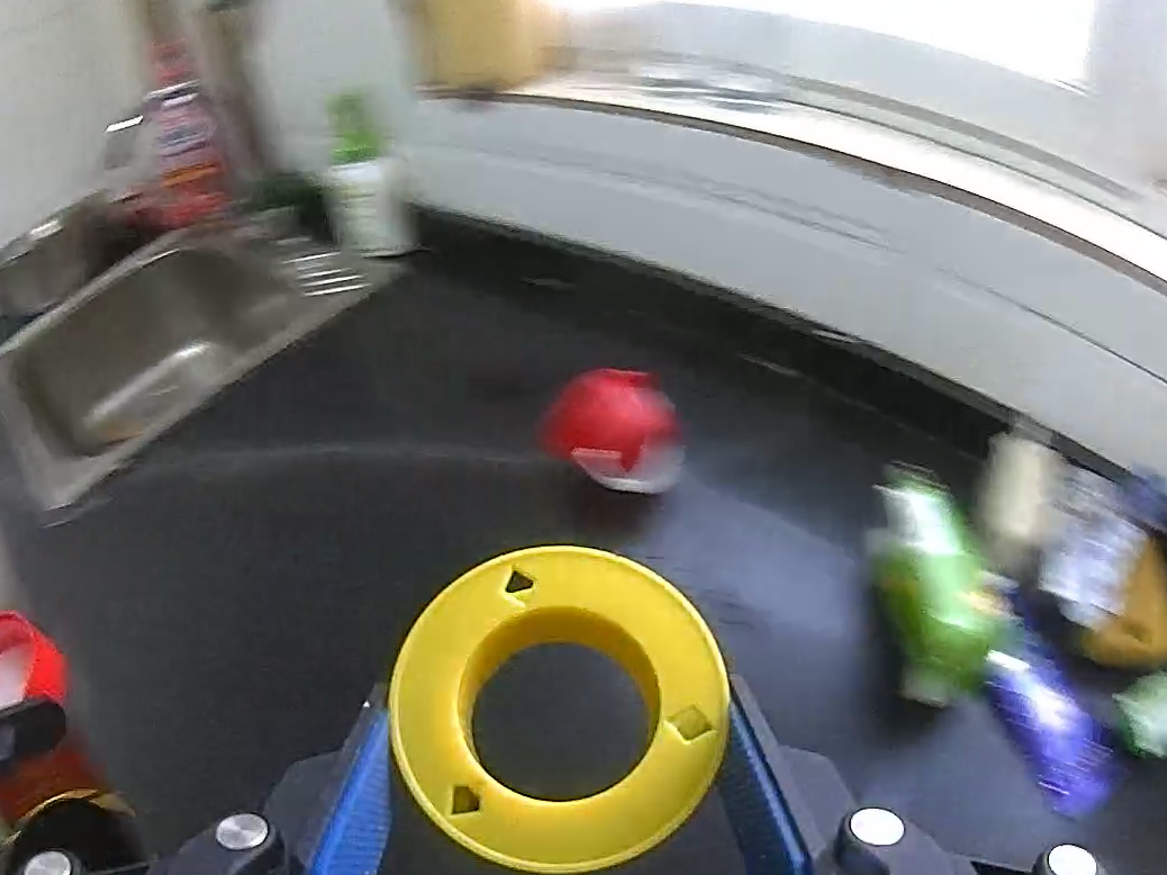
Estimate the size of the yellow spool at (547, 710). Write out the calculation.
True span ≈ 5.6 cm
Opposite edges: (389, 710), (729, 710)
Apparent span = 729 - 389 = 340 px
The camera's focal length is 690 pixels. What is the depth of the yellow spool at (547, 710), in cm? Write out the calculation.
Distance from the camera = focal length · true span / apparent span = 690 · 5.6 / 340 = 11.4 cm
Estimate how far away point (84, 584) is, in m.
0.410
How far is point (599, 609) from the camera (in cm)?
11.7
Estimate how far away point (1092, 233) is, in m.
0.289
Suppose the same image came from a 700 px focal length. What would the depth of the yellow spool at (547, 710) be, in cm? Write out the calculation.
Distance from the camera = focal length · true span / apparent span = 700 · 5.6 / 340 = 11.5 cm
